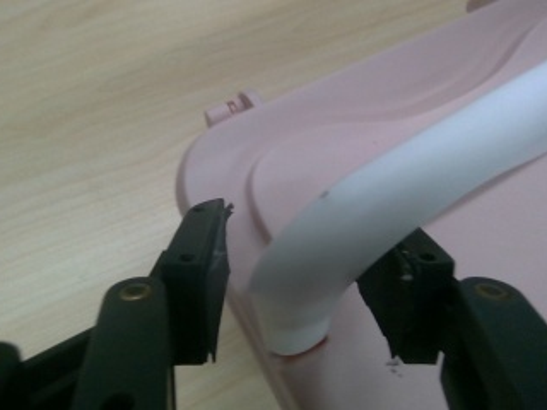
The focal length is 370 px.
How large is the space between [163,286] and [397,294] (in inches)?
1.93

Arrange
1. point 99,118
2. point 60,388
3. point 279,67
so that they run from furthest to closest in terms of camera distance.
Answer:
point 279,67 → point 99,118 → point 60,388

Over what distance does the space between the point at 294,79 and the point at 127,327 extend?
276mm

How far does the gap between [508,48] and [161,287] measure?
0.568ft

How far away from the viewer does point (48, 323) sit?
236 millimetres

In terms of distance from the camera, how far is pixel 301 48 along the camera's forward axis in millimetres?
310

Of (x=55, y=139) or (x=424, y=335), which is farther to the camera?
(x=55, y=139)

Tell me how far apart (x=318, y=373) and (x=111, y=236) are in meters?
0.196

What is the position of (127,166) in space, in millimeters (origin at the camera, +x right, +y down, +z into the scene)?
(-106, -28, 264)

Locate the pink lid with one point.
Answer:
(373,94)

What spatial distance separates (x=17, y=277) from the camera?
0.237 metres

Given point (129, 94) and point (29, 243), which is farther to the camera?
point (129, 94)

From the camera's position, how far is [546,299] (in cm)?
13.5

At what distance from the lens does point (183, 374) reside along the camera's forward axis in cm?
24.7

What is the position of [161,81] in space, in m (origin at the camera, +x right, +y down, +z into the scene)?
(-0.086, -0.095, 0.281)

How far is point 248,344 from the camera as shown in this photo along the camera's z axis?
0.849 ft

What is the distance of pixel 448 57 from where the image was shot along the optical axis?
16.1 cm

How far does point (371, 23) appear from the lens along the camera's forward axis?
1.072ft
